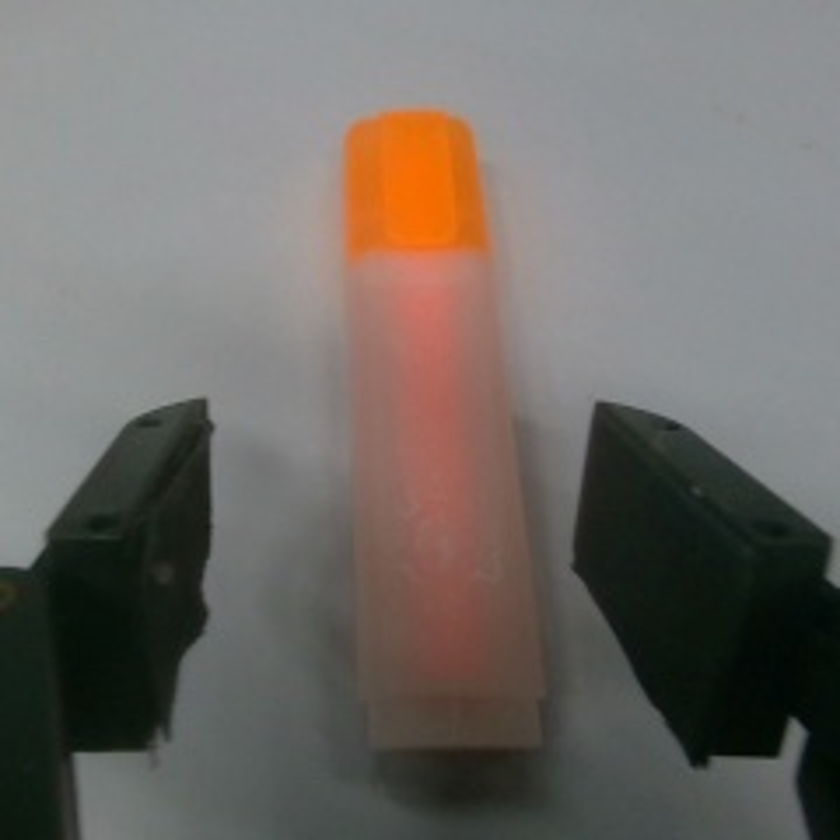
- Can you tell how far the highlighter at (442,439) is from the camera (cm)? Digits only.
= 12.0
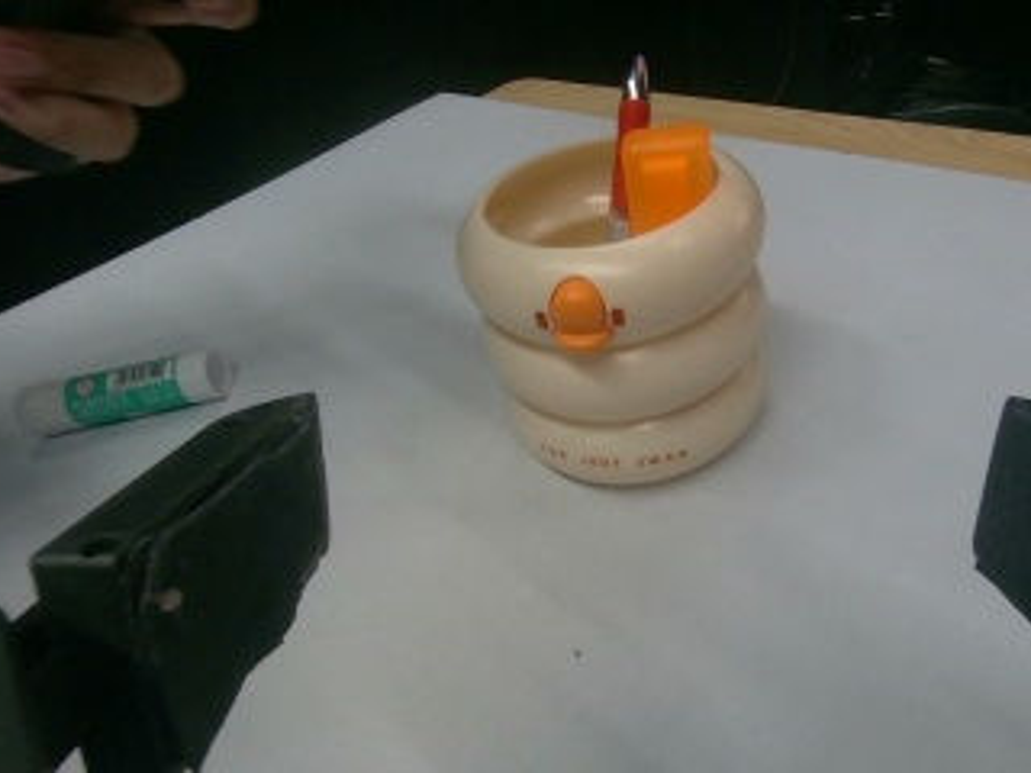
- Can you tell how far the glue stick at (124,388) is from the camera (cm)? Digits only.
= 33.4
